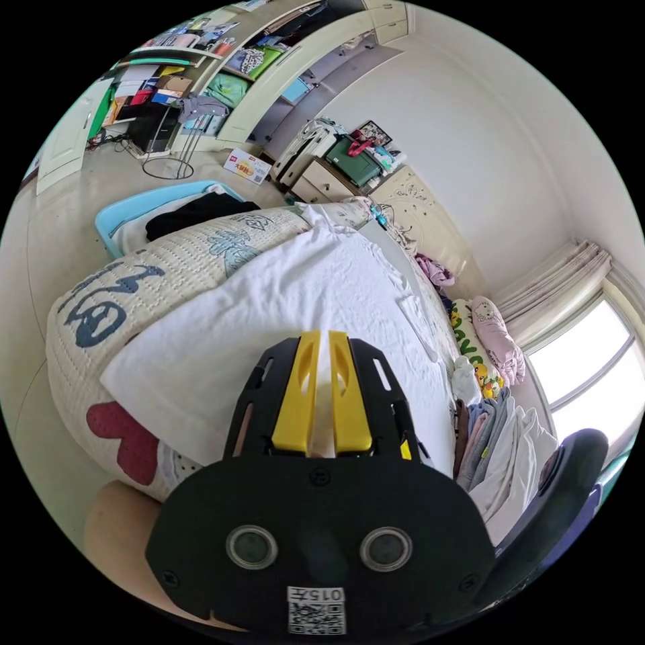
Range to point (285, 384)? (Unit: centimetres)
8.3
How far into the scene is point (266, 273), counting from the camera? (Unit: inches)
7.8
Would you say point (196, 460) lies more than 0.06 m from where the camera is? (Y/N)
Y.
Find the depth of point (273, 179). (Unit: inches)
56.2
